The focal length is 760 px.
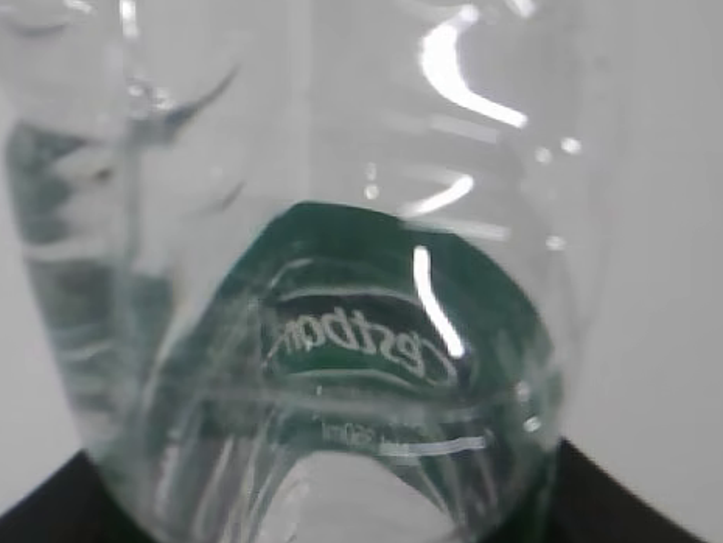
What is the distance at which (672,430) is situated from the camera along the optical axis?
31.6 cm

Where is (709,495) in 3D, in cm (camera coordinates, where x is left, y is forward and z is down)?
(-13.8, 31.5, 8.8)

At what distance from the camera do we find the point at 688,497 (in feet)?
1.03

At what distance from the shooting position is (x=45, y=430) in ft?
1.11

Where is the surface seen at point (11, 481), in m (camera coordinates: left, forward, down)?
(0.144, 0.314, 0.086)

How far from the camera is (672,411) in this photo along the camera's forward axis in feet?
1.04

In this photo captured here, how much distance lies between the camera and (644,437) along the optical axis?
1.031ft

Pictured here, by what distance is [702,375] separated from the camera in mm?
320

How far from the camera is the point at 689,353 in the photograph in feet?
1.05

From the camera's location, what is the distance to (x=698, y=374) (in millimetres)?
320

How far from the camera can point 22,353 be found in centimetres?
31.0
